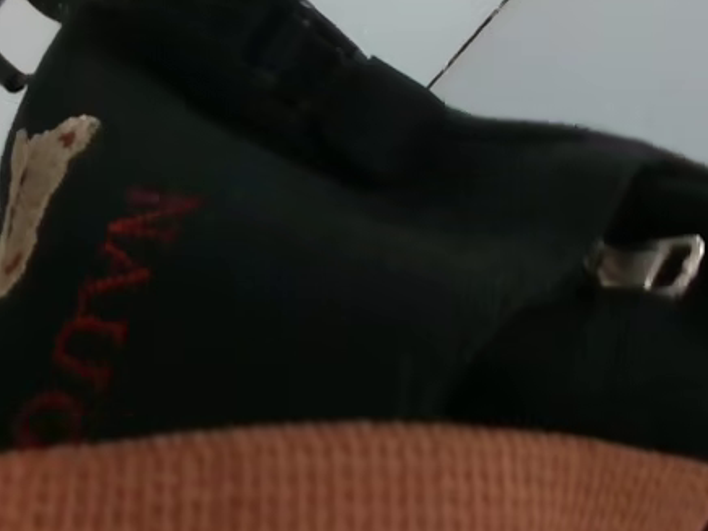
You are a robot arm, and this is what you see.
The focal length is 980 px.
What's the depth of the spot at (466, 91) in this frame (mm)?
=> 831 millimetres.
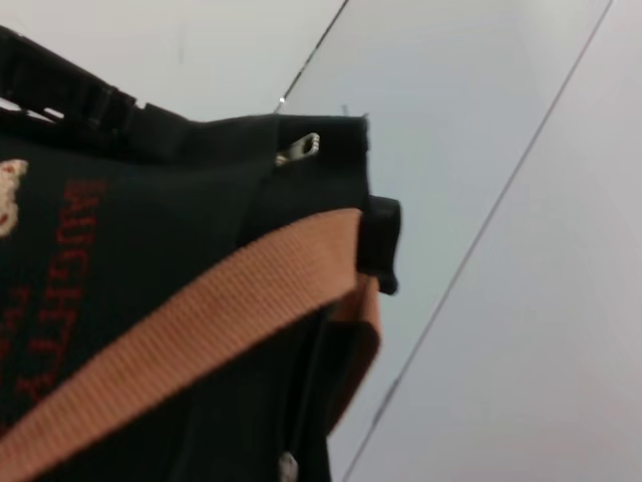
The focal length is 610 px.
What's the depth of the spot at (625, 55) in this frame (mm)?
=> 580 millimetres.
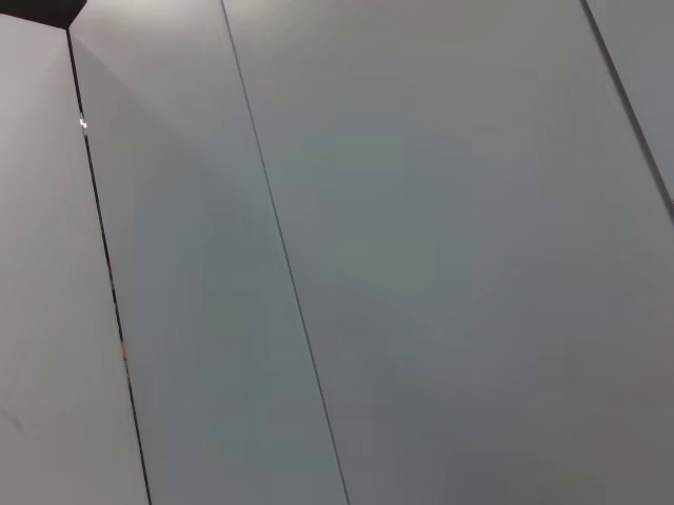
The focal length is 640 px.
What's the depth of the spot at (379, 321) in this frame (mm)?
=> 608 millimetres.
